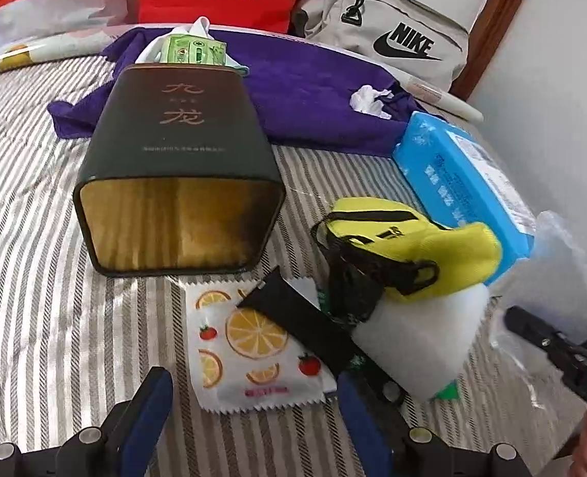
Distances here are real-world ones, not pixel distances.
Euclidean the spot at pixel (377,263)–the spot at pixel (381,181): 161 mm
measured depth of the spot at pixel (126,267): 131 mm
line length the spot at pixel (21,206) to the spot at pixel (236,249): 141 mm
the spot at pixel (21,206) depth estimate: 140 mm
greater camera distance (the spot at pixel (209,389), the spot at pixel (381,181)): the spot at pixel (381,181)
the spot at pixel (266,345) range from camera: 132 mm
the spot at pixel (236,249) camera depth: 142 mm
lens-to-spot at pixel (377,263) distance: 118 mm
